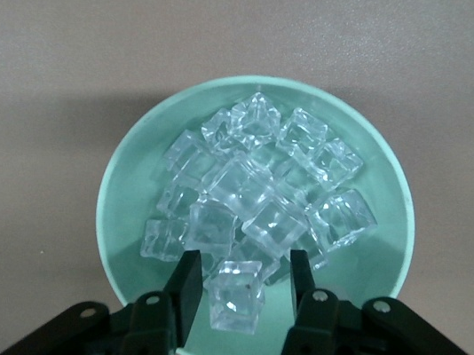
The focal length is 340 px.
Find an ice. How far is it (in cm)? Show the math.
Location: (236, 295)
Edges: (236, 262), (236, 331)
Span in the image = 331 − 262 = 69 px
Real span ≈ 3.2 cm
Distance = focal length × real span / span in the image = 340 × 3.2 / 69 = 15.8 cm
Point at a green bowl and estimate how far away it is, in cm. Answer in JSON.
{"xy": [367, 270], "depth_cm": 15.7}
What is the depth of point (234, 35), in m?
0.179
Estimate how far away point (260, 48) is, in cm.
18.0
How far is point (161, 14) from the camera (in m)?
0.179
